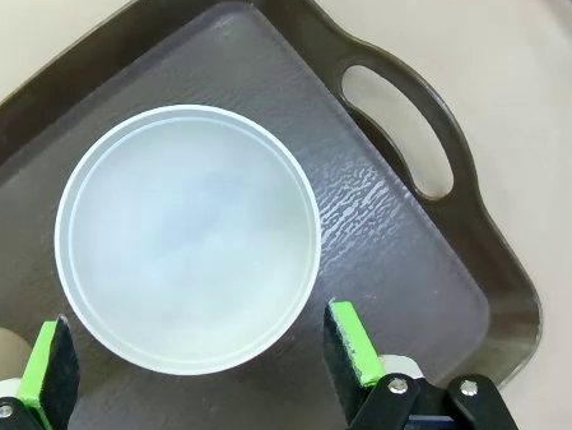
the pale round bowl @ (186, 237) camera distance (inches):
9.2
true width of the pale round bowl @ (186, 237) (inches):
4.5
